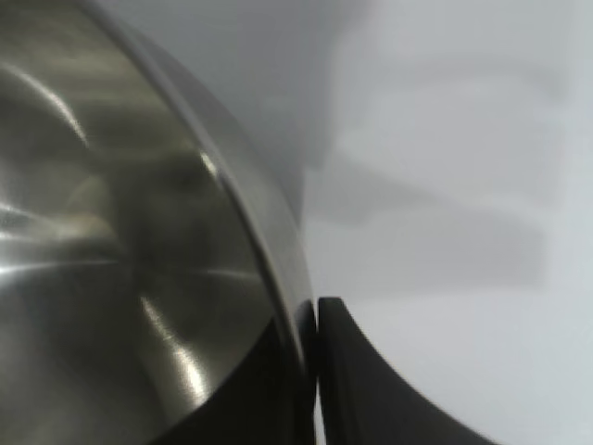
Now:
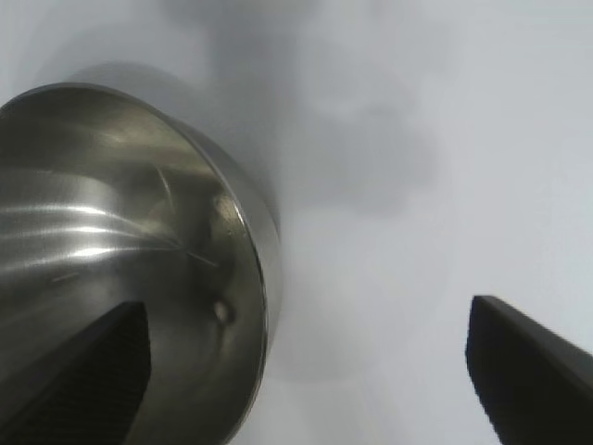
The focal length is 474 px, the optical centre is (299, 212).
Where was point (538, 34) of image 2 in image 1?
out of view
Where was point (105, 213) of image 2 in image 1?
out of view
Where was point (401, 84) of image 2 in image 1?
out of view
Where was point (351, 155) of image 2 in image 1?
[268, 79]
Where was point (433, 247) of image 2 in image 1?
[382, 209]
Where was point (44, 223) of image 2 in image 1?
out of view
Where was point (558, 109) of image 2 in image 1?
out of view
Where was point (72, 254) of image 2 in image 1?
out of view
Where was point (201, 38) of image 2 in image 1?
out of view
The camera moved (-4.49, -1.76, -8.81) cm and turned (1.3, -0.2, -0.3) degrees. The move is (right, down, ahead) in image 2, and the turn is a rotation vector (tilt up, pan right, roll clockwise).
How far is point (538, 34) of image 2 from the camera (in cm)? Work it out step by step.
Match in image 1: out of view, so can't triangulate
Depth by eye ≈ 26.0 cm
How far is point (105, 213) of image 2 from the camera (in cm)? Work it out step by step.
Match in image 1: out of view, so can't triangulate
Depth by eye ≈ 33.3 cm
